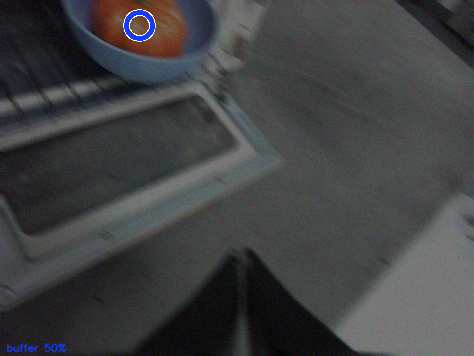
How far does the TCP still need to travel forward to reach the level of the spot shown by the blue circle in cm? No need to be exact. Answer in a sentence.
Along where the gripper points, the separation between its tips and the spot shown by the blue circle is 22 centimeters.

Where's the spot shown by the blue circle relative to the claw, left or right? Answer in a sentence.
The side of the gripper that the spot shown by the blue circle is on is the left.

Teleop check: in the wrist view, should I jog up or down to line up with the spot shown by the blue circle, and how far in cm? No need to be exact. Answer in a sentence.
The tool-frame vertical offset from the gripper line to the spot shown by the blue circle comes out to 9 centimeters up.

